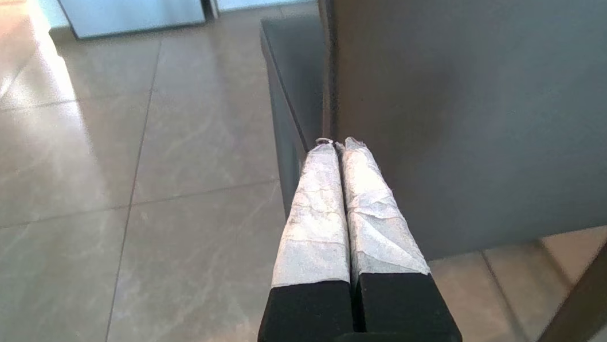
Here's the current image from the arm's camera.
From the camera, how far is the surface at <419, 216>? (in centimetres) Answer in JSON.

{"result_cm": 25.4}

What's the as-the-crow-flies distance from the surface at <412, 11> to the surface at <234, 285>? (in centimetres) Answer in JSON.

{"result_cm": 82.3}

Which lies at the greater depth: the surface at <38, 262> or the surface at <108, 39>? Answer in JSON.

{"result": "surface at <108, 39>"}

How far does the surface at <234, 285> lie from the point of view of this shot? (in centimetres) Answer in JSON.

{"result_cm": 88.0}

